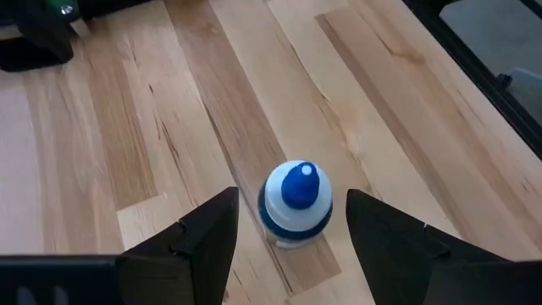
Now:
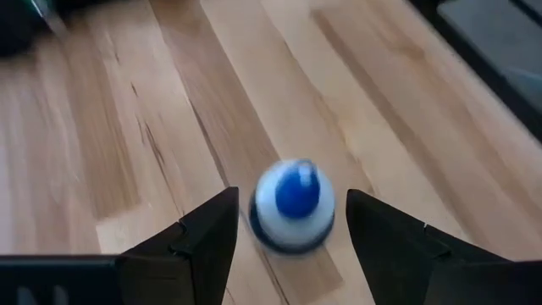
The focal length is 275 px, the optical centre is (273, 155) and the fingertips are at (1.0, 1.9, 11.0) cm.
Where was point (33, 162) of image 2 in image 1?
[60, 153]
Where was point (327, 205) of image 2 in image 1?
[325, 199]
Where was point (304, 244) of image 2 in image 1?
[305, 232]
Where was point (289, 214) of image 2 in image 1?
[292, 208]
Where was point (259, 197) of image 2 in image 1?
[267, 191]
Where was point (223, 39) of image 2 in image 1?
[234, 42]
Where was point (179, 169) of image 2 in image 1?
[193, 164]
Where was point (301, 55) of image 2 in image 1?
[306, 59]
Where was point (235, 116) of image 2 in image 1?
[245, 116]
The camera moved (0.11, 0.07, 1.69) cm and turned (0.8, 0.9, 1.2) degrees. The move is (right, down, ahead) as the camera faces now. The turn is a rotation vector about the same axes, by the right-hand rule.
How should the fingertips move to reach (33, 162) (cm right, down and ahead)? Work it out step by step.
Match in image 1: (60, 153)
Lens distortion: small
With the camera's turn undone = (60, 153) rotated by (-0.8, -0.9, -1.2) degrees = (53, 161)
Disparity in x = 53 - 33 = 20 px
Pixels from centre = 53 - 273 = -220 px
Depth = (focal length * move right - pixels from centre * move ahead) / disparity = (275 * 0.11 - (-220) * 1.69) / 20 = (30.25 - (-371.8)) / 20 = 402.05 / 20 = 20.1 cm
Right of the camera ≈ -17.8 cm
Down from the camera ≈ 0.5 cm
Offset = (right, down, depth) - fingertips = (-17.8, 0.5, 20.1) - (1.0, 1.9, 11.0) = (-18.8, -1.4, 9.1) cm
Between the fingers? no
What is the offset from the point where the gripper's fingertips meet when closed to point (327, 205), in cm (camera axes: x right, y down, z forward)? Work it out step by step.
Match in image 1: (325, 199)
Lens distortion: small
With the camera's turn undone = (325, 199) rotated by (-0.8, -0.9, -1.2) degrees = (322, 202)
Disparity in x = 322 - 327 = -5 px, too small to triangulate
Depth ≈ 9.0 cm
Right of the camera = (x - centre x) * depth / focal length = (327 - 273) * 9.0 / 275 = 1.8 cm
Down from the camera = (y - centre y) * depth / focal length = (205 - 155) * 9.0 / 275 = 1.6 cm
Offset = (right, down, depth) - fingertips = (1.8, 1.6, 9.0) - (1.0, 1.9, 11.0) = (0.8, -0.3, -2.0) cm
Between the fingers? yes
